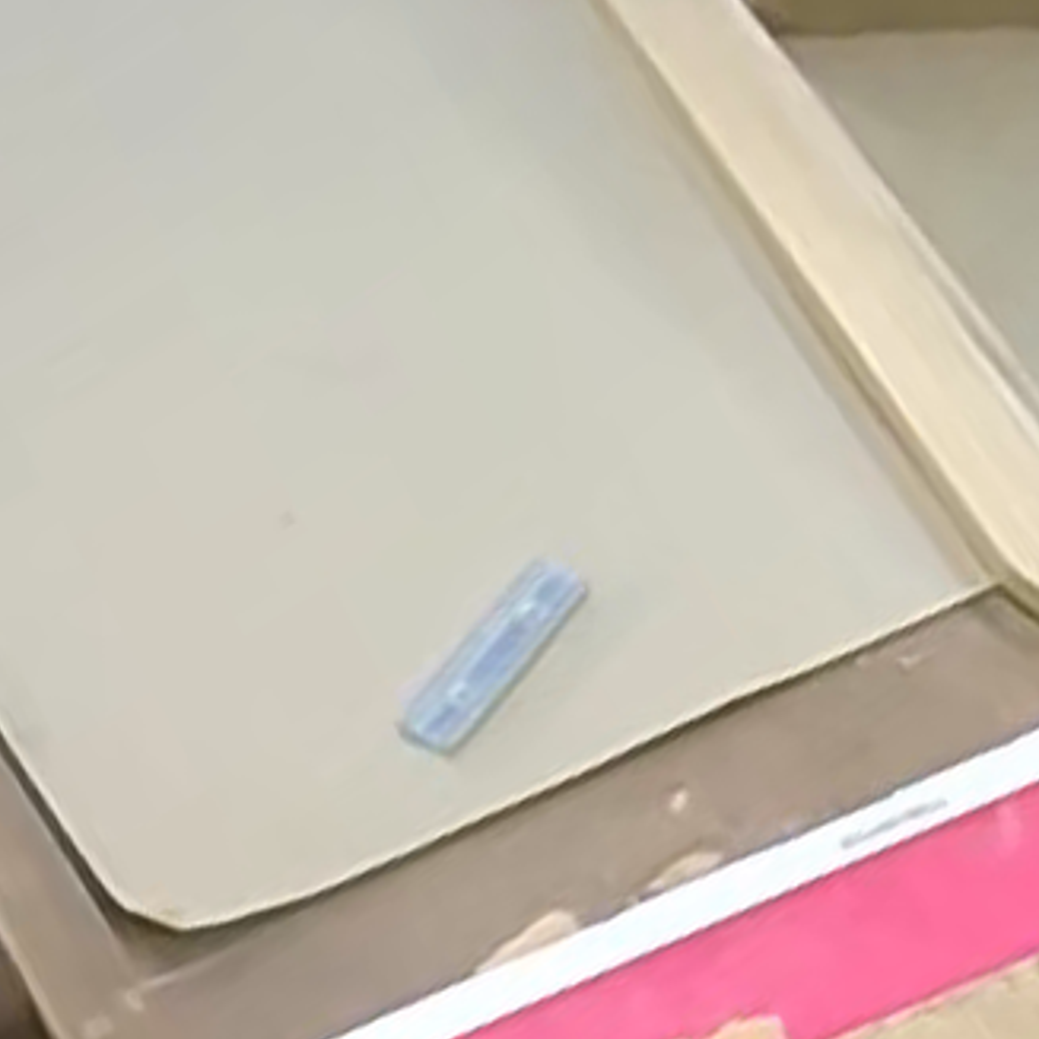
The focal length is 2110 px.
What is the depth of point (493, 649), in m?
0.593
